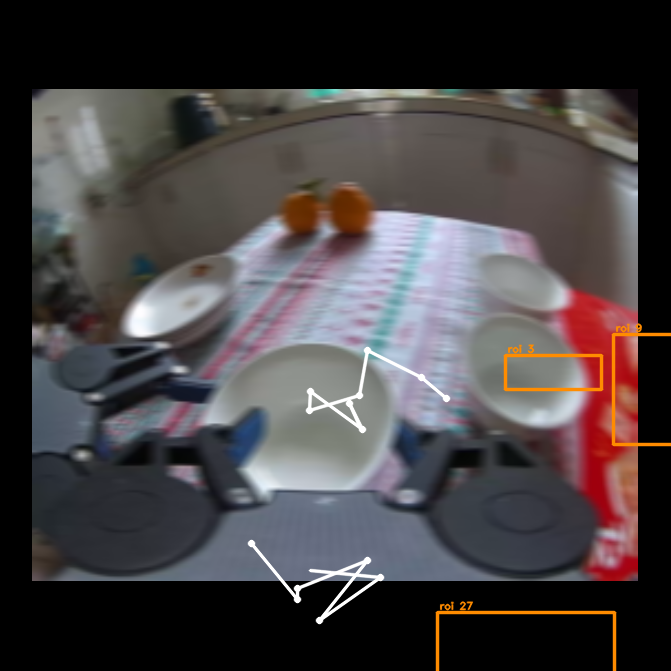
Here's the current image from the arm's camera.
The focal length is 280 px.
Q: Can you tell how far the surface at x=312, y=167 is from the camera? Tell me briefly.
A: Approximately 98.8 centimetres.
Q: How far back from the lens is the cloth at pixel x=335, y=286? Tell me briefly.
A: Roughly 36.2 centimetres.
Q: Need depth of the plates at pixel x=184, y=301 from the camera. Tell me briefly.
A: 39.7 centimetres, roughly.
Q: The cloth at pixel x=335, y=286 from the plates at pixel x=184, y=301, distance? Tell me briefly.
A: It's about 23.6 centimetres.
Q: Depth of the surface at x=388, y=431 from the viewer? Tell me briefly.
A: 12.4 centimetres, roughly.
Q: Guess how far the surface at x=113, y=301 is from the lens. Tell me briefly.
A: 130.0 centimetres, roughly.
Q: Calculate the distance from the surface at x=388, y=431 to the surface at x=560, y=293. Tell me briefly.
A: It's about 25.7 centimetres.
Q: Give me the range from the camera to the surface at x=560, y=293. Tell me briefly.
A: Looks like 21.7 centimetres.
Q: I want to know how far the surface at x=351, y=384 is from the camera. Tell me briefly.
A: Maybe 16.4 centimetres.
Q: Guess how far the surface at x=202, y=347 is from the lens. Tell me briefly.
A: Approximately 32.0 centimetres.
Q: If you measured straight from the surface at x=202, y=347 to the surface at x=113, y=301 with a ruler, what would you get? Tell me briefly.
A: 149.0 centimetres
